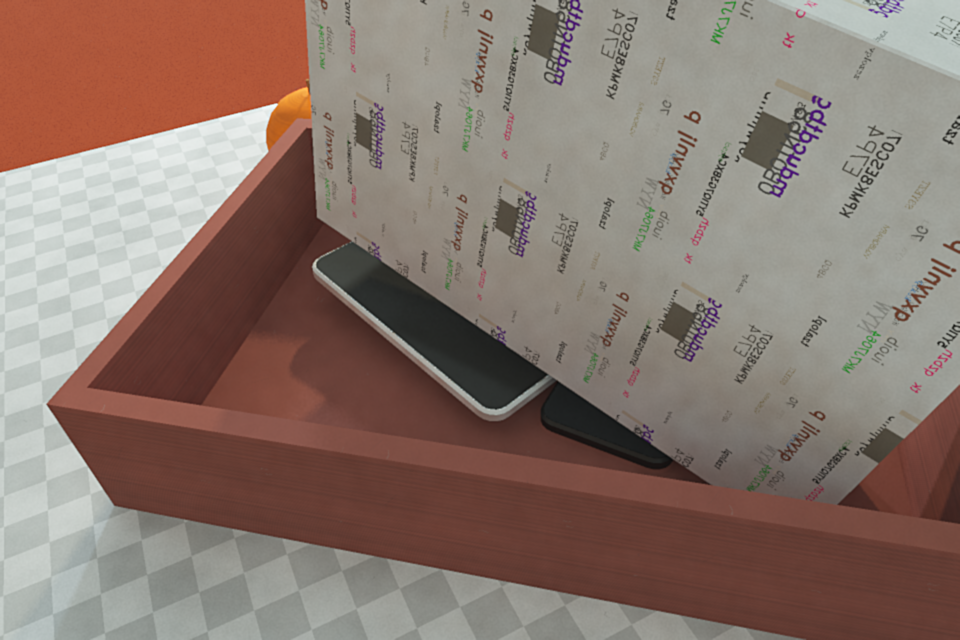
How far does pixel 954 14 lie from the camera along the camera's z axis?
8.50 inches

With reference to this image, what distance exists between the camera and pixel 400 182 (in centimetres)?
35.7

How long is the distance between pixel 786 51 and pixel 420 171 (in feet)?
0.574

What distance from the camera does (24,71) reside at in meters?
3.194

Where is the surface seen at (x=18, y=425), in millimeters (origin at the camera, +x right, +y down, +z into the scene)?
(-253, 58, 406)

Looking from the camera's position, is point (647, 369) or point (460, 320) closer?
point (647, 369)

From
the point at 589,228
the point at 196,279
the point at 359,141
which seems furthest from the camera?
the point at 196,279

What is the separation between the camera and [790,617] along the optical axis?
0.288m

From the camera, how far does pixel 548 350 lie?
0.357 meters

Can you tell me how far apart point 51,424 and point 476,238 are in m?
0.259

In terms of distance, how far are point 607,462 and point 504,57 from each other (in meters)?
0.196

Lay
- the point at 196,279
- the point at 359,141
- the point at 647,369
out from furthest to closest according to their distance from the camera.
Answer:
the point at 196,279 > the point at 359,141 > the point at 647,369

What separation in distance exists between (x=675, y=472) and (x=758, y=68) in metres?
0.201

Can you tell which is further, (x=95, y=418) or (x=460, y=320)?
(x=460, y=320)

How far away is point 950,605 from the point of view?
25.9 centimetres

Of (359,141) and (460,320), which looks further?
(460,320)

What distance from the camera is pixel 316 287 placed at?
0.477 meters

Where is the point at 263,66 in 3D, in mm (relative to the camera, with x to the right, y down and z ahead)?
(-906, -1060, 3091)

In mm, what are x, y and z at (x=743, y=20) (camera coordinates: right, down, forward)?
(77, -87, 215)

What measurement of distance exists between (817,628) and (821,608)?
0.015 meters

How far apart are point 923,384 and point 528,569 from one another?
165 millimetres

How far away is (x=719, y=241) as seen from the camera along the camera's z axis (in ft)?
0.861

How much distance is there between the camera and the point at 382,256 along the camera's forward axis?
0.403 meters
